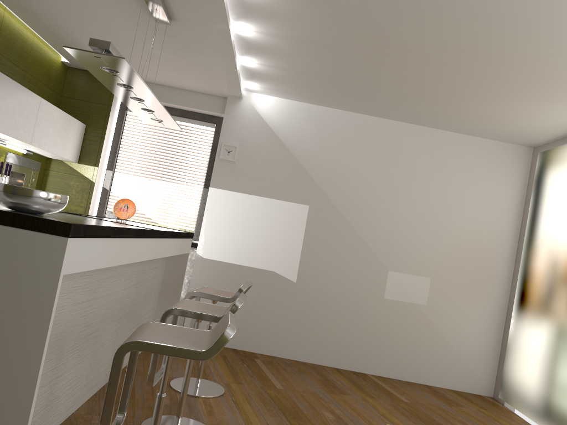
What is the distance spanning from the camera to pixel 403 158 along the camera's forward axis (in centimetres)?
538

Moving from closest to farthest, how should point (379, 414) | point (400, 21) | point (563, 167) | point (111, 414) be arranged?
point (111, 414) < point (400, 21) < point (379, 414) < point (563, 167)

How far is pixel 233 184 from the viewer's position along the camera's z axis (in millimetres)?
5312

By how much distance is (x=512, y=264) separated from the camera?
211 inches

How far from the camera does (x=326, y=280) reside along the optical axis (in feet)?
17.3

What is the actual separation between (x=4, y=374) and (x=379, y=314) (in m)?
4.08

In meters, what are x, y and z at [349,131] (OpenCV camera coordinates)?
(0.72, -0.88, 5.38)

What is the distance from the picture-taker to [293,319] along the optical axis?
5252mm

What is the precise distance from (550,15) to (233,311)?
244 centimetres

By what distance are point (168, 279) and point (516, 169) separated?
3907 millimetres

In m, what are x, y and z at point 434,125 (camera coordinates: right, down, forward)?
(1.63, -0.94, 5.31)

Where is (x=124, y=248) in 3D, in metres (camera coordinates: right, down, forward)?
(-0.83, 0.19, 2.56)

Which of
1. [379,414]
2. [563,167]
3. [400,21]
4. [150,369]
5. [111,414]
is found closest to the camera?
[111,414]

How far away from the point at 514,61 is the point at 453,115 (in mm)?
1433

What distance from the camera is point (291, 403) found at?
3.79 meters

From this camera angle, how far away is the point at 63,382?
103 inches

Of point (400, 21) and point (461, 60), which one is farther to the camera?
point (461, 60)

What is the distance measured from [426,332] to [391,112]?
7.80 ft

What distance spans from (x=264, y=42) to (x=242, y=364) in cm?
290

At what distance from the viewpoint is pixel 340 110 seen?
17.7ft

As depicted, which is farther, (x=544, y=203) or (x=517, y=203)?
(x=517, y=203)

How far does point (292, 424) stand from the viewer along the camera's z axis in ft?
11.0

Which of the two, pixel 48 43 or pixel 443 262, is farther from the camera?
pixel 443 262
